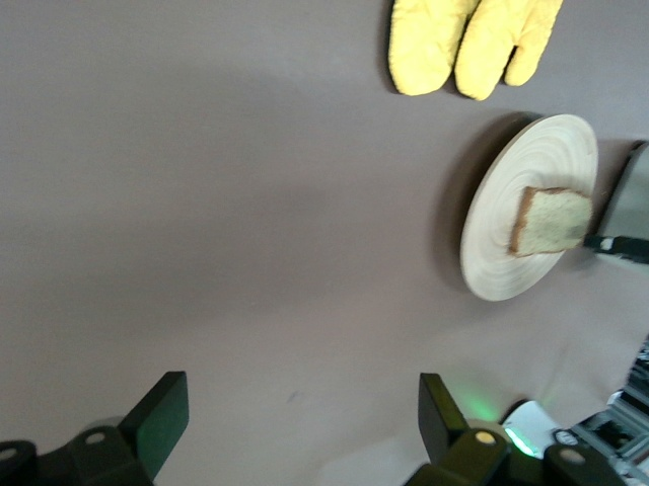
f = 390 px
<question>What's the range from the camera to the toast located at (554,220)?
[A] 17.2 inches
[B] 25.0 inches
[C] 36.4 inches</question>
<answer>[B]</answer>
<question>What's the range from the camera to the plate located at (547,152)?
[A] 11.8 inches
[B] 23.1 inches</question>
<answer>[B]</answer>
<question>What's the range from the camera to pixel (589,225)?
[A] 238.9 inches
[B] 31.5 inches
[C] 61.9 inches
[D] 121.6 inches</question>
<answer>[B]</answer>
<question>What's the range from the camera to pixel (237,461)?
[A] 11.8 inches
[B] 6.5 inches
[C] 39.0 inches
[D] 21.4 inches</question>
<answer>[D]</answer>
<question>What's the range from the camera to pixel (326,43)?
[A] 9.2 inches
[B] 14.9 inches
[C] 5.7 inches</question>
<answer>[B]</answer>
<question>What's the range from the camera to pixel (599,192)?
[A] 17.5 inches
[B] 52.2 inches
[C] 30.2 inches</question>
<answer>[C]</answer>
